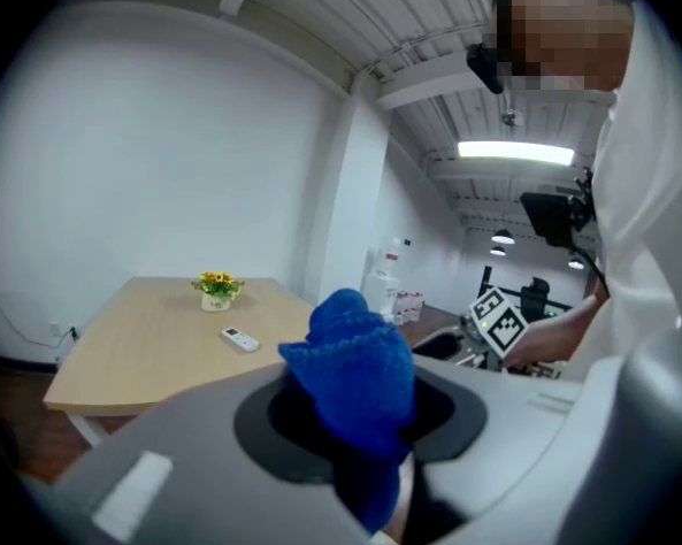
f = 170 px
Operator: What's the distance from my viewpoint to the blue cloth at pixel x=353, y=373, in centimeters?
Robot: 6.6
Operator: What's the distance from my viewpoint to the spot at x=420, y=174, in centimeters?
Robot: 245.2
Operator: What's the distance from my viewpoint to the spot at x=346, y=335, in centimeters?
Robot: 7.5
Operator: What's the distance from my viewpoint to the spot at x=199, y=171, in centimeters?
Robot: 81.6
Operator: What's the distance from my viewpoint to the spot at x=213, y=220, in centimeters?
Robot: 96.5
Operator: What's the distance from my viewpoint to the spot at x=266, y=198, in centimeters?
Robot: 116.3
